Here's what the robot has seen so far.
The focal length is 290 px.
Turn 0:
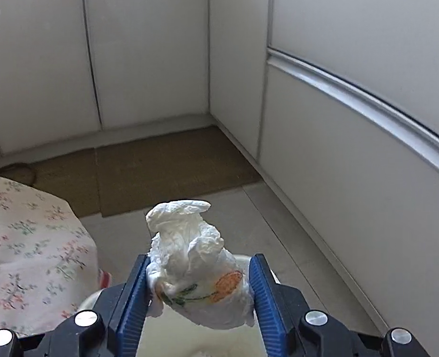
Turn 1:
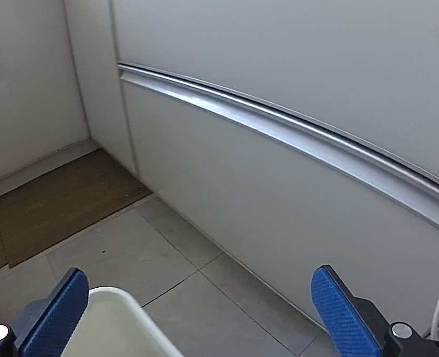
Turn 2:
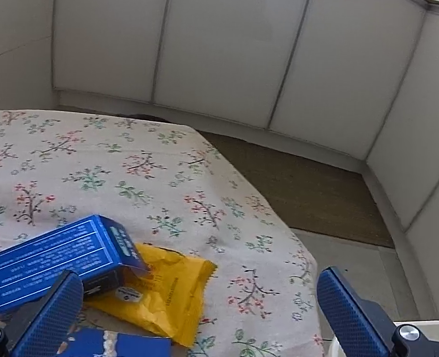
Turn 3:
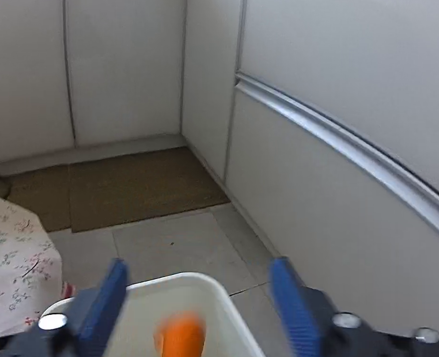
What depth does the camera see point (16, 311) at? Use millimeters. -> 249 mm
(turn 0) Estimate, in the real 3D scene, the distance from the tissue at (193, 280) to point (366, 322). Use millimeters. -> 573 mm
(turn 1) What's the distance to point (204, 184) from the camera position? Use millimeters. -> 520 mm
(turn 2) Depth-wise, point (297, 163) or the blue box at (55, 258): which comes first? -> the blue box at (55, 258)
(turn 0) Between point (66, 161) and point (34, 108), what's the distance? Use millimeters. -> 229 mm
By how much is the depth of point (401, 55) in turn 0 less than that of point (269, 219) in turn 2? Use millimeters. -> 116 mm
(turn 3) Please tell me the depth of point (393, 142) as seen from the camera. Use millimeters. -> 323 mm
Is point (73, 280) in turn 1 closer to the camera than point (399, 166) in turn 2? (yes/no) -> yes
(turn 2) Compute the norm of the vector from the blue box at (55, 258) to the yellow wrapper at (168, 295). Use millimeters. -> 94 mm
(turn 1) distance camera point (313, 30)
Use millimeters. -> 247 mm
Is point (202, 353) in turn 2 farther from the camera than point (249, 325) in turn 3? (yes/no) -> no
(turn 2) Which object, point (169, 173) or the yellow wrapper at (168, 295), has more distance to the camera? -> point (169, 173)
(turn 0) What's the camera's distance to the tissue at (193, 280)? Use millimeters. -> 92 mm
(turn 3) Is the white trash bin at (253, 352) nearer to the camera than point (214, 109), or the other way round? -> the white trash bin at (253, 352)
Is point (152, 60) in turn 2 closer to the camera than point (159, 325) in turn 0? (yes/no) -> no
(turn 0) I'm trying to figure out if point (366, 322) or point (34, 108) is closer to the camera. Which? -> point (366, 322)
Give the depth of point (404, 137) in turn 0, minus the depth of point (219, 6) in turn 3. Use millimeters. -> -330 mm
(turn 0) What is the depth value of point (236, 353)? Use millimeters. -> 418 mm
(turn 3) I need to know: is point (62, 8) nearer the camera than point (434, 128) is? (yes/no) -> no
